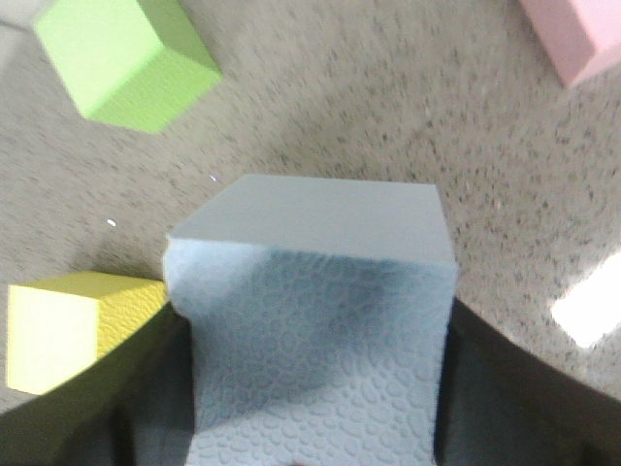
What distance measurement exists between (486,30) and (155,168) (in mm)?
211

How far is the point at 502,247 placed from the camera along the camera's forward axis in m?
0.244

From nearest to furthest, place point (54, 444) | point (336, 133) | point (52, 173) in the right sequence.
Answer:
point (54, 444) < point (336, 133) < point (52, 173)

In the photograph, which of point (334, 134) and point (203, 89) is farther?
point (203, 89)

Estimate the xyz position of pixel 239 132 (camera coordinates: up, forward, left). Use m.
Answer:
(0.048, 0.291, 0.044)

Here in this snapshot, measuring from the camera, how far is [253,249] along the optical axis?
0.091 metres

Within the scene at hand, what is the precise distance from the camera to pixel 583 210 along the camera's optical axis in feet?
0.761

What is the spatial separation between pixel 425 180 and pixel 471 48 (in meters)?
0.071

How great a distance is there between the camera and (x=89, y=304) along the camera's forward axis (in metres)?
0.251

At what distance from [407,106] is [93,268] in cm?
22.9

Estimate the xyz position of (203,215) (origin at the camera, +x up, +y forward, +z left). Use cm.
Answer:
(-0.1, 10.6, 2.4)

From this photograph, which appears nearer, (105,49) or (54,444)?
(54,444)

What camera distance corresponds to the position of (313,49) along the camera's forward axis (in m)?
0.274

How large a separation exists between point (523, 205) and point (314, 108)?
0.124 m

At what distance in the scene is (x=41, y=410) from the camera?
0.226ft

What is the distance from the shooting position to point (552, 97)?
0.772 ft

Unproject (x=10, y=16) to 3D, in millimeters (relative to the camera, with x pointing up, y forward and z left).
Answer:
(136, 333, 210)

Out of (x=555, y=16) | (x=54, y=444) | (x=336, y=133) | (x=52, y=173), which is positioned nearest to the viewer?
(x=54, y=444)

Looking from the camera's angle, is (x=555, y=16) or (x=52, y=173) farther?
(x=52, y=173)

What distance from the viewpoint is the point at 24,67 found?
0.343 metres

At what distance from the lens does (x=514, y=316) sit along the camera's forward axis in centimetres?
24.2

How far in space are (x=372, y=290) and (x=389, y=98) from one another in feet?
0.625

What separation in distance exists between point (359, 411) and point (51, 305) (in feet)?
0.724
